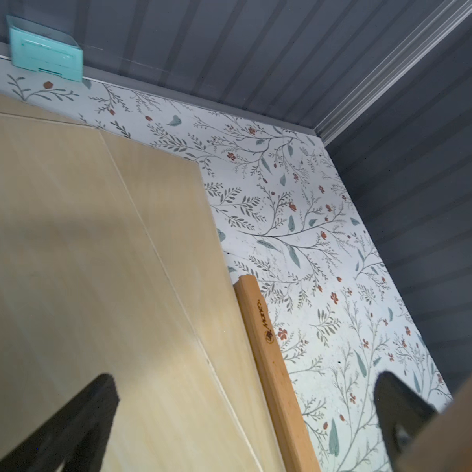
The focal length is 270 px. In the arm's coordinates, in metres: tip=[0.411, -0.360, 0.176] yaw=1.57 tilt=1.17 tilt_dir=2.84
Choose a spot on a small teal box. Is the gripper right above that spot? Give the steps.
Small teal box: at (45, 50)
Going straight down, the gripper lands at: (156, 404)
Gap right in the picture ≈ -0.153 m
Gap up in the picture ≈ 0.273 m
Picture right, in the arm's axes = (cos(yaw), sin(yaw)) = (cos(1.57), sin(1.57)) = (0.001, 1.000)
Picture up, in the arm's axes = (-sin(yaw), cos(yaw)) = (-1.000, 0.001)
Move = gap right * picture right + gap up * picture up = -0.153 * (0.001, 1.000) + 0.273 * (-1.000, 0.001) = (-0.273, -0.153) m
New position = tip + move = (0.411, -0.360) + (-0.273, -0.153) = (0.138, -0.513) m
Distance to move = sqrt((-0.273)^2 + (-0.153)^2) = 0.313 m
Lined up (within 0.02 m)? 0.313 >= 0.02, so no
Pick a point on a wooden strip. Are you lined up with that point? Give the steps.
Wooden strip: at (296, 449)
Going straight down, the gripper lands at: (156, 404)
Gap right in the picture ≈ 0.107 m
Gap up in the picture ≈ -0.023 m
Picture right, in the arm's axes = (cos(yaw), sin(yaw)) = (cos(1.57), sin(1.57)) = (0.001, 1.000)
Picture up, in the arm's axes = (-sin(yaw), cos(yaw)) = (-1.000, 0.001)
Move = gap right * picture right + gap up * picture up = 0.107 * (0.001, 1.000) + (-0.023) * (-1.000, 0.001) = (0.023, 0.107) m
New position = tip + move = (0.411, -0.360) + (0.023, 0.107) = (0.434, -0.253) m
Distance to move = sqrt(0.023^2 + 0.107^2) = 0.109 m
Lined up (within 0.02 m)? 0.109 >= 0.02, so no
